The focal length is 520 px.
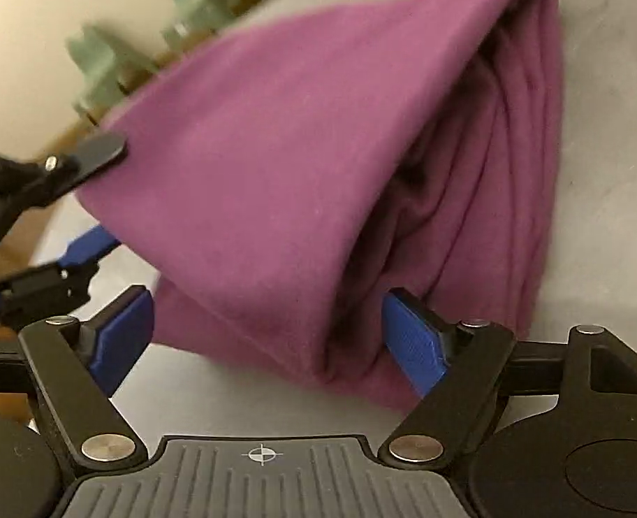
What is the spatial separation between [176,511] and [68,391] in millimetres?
28

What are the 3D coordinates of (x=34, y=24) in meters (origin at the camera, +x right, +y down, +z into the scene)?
(-1.461, -1.178, 2.183)

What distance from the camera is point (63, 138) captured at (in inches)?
116.32

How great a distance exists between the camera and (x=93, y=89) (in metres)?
2.183

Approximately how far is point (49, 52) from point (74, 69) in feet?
0.577

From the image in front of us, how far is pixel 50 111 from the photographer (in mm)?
2775

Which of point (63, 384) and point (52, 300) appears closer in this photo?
point (63, 384)

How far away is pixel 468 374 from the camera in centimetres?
8.0

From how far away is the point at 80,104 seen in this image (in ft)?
7.408

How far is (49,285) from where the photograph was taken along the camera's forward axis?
0.843 feet

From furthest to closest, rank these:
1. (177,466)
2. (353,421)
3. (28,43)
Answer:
(28,43) → (353,421) → (177,466)

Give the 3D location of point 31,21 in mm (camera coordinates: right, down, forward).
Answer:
(-1470, -1188, 2165)

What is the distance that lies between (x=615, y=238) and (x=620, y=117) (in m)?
0.060

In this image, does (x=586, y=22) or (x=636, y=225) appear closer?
(x=636, y=225)

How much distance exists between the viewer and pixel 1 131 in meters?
3.128

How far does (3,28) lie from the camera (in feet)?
7.324

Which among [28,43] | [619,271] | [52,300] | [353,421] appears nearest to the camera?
[619,271]

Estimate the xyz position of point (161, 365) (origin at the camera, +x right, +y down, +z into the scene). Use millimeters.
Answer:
(-93, 67, 302)

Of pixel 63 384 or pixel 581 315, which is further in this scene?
pixel 581 315

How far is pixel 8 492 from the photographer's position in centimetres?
4.8

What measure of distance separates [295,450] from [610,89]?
21.8 centimetres

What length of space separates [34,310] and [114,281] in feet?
0.507

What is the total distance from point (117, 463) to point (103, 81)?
2.486 meters
